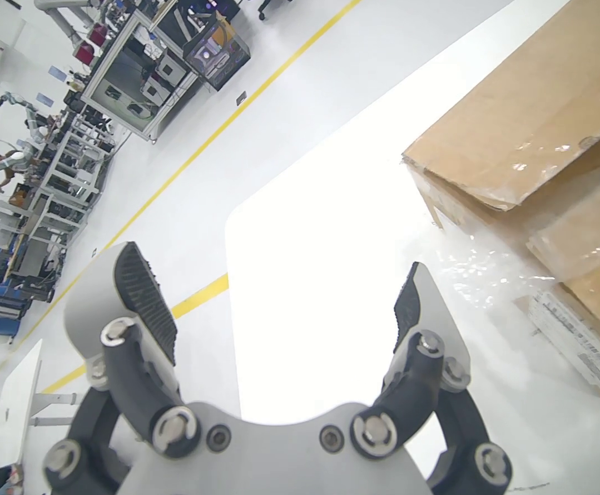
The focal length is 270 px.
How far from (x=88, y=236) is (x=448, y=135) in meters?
4.82

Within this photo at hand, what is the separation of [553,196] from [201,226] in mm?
2029

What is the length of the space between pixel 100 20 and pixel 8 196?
3501 mm

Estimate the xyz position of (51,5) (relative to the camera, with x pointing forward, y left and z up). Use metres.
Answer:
(2.202, 2.466, 2.439)

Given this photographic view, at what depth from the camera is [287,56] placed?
7.085 feet

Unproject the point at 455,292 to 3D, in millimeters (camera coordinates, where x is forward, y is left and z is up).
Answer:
(331, -187, -54)

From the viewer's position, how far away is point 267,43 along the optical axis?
8.054 ft

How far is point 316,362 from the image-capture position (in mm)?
395

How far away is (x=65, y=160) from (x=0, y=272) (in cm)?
220.2

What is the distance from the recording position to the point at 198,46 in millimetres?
2355

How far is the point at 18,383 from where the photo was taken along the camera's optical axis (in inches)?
49.90

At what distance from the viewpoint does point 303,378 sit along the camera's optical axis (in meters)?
0.40

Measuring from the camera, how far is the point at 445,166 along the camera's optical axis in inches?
8.54

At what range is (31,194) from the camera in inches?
151.10

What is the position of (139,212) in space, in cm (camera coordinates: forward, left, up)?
(280.7, 179.1, 39.1)

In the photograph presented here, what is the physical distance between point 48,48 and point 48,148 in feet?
7.63

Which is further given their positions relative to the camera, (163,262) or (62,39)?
(62,39)

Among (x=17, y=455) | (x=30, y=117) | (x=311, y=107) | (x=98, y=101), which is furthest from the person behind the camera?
(x=30, y=117)

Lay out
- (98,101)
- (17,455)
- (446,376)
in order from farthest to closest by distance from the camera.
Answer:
(98,101) > (17,455) > (446,376)

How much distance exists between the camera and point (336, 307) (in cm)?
41.1

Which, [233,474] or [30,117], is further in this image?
[30,117]

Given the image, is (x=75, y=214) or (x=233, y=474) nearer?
(x=233, y=474)

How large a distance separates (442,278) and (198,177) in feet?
7.59
